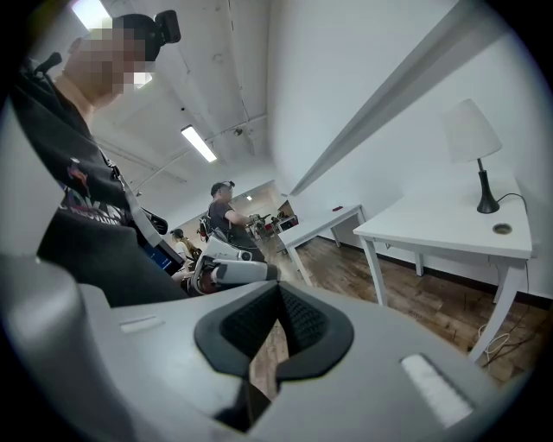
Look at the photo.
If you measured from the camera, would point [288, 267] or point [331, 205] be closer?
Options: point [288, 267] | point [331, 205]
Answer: point [331, 205]
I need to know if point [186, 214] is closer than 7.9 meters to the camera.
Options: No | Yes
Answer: Yes
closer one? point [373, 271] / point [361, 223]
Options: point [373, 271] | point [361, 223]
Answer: point [373, 271]
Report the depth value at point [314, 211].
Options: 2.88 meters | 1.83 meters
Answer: 2.88 meters
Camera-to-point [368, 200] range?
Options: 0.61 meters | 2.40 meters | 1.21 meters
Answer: 1.21 meters
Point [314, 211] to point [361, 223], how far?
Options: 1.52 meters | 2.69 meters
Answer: 1.52 meters
